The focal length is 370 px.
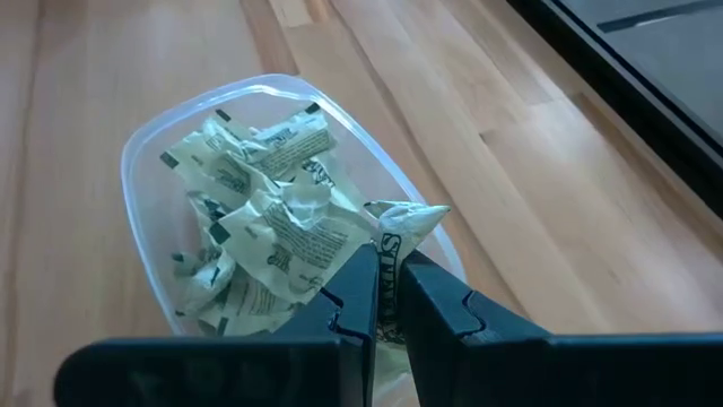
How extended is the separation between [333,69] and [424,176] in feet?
0.335

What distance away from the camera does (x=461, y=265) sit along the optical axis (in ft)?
0.581

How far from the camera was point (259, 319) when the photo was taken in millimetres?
112

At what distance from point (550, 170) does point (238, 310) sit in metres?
0.183

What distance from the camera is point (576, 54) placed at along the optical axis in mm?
254

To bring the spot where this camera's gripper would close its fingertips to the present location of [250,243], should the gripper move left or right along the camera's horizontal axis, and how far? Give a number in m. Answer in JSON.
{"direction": "left", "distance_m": 0.046}

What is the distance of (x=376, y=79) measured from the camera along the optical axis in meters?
0.244

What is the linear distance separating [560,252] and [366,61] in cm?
17.0

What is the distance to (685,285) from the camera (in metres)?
0.175

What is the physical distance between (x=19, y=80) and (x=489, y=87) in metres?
0.303

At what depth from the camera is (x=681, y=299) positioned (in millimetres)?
172

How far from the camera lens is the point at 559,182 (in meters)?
0.205

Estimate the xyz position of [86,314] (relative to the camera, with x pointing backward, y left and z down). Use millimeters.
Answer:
(-159, 119, 49)

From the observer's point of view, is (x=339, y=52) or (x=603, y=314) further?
(x=339, y=52)

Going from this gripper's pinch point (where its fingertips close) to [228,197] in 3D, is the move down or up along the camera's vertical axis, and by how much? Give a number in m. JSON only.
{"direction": "up", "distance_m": 0.020}

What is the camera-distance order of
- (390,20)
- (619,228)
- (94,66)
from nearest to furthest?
(619,228) → (94,66) → (390,20)

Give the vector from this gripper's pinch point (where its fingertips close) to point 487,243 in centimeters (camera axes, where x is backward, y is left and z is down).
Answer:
(-7.5, -5.4, 0.2)

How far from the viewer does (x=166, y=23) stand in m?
0.268

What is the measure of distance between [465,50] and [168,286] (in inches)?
9.49

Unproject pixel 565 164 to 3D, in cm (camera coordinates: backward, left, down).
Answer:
(-21.2, -12.0, -2.2)

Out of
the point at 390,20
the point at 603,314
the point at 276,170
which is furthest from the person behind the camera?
the point at 390,20

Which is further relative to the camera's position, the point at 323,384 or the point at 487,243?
the point at 487,243

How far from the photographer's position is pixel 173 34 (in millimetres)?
262

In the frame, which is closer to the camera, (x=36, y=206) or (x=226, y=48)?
(x=36, y=206)

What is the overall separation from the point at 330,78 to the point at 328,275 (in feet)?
0.540

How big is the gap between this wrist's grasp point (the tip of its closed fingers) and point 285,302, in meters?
0.036

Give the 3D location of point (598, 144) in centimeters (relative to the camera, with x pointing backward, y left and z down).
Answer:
(-22.1, -14.5, -3.5)
